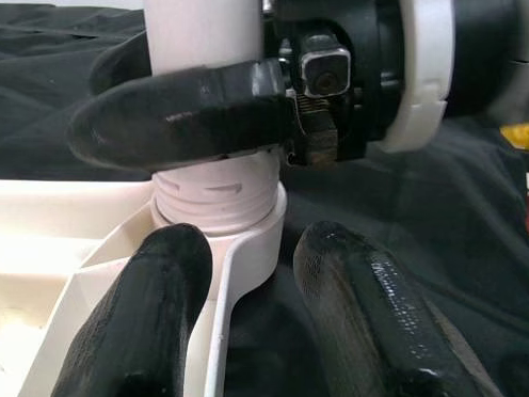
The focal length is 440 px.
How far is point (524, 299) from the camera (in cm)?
19.7
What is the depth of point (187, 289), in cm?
7.7
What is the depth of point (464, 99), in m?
0.123
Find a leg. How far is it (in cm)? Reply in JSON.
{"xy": [197, 9], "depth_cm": 11.6}
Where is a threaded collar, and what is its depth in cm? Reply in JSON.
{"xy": [215, 195], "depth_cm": 15.6}
